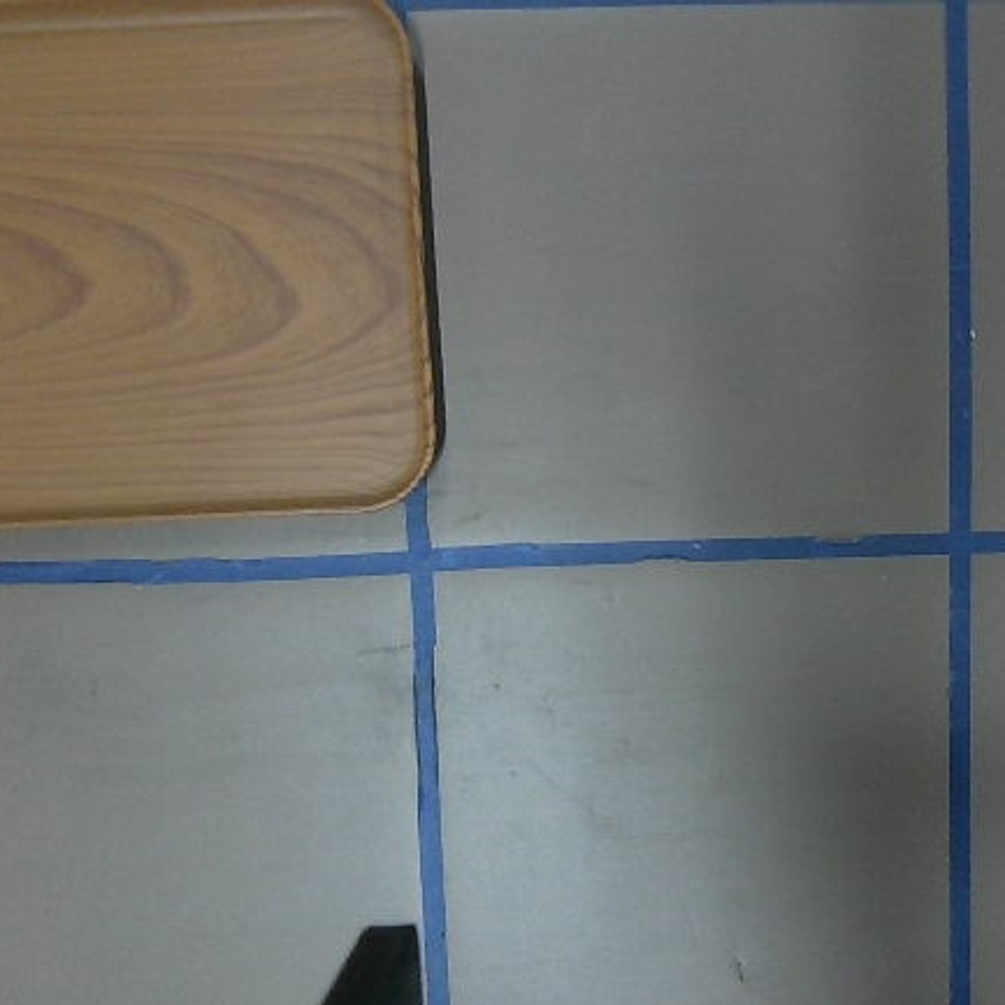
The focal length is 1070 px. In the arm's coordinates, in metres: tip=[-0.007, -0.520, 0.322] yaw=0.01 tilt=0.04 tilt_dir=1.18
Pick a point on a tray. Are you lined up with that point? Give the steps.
Tray: pixel (170, 237)
Going straight down, the gripper lands at: (676, 637)
Offset right in the image ≈ -0.217 m
Offset up in the image ≈ 0.176 m
Image right, in the arm's axes = (cos(yaw), sin(yaw)) = (cos(0.01), sin(0.01)) = (1.000, 0.010)
Image up, in the arm's axes = (-sin(yaw), cos(yaw)) = (-0.010, 1.000)
Move = offset right · image right + offset up · image up = -0.217 · (1.000, 0.010) + 0.176 · (-0.010, 1.000) = (-0.219, 0.174) m
Goal = tip + move = (-0.007, -0.520) + (-0.219, 0.174) = (-0.226, -0.346) m
Length of the move = √((-0.219)² + 0.174²) = 0.280 m
Lined up (within 0.02 m)? 0.280 ≥ 0.02, so no
